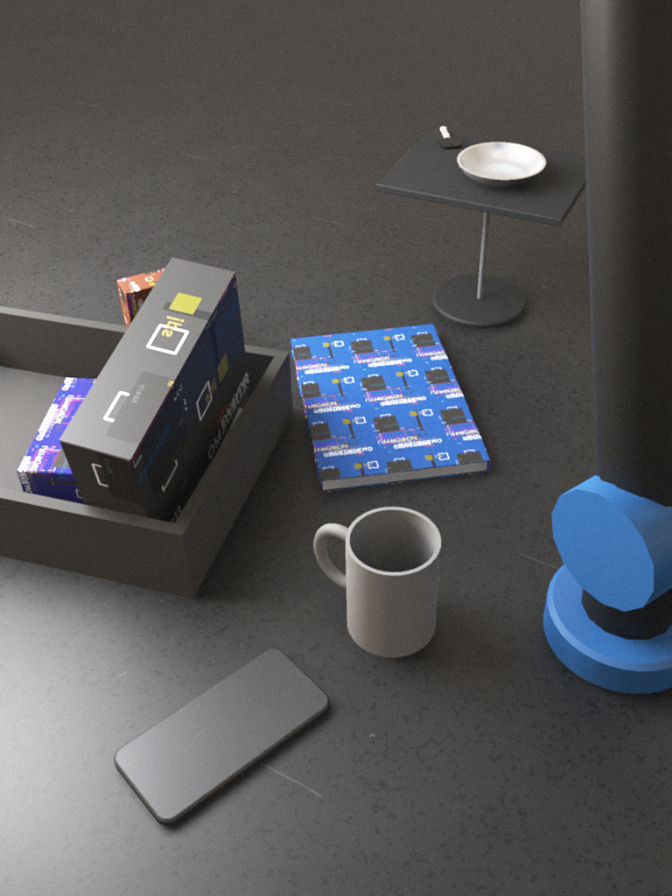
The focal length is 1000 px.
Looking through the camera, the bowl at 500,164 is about 106.3 centimetres away.
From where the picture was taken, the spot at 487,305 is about 115.0 centimetres away.
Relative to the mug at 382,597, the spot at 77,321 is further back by 28.3 centimetres.
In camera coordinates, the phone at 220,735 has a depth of 72.0 centimetres.
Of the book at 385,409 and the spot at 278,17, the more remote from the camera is the spot at 278,17.
